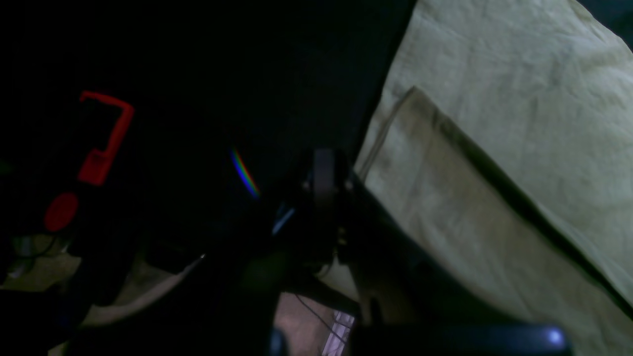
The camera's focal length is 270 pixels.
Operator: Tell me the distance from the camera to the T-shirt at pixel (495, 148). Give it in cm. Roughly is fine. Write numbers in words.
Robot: Twenty-one centimetres.
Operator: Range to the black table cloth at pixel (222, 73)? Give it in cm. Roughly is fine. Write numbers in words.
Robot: Eighteen centimetres.
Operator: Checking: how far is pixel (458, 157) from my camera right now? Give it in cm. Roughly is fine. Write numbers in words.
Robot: Twenty centimetres.
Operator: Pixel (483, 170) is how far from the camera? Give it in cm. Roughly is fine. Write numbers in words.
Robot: Twenty centimetres.
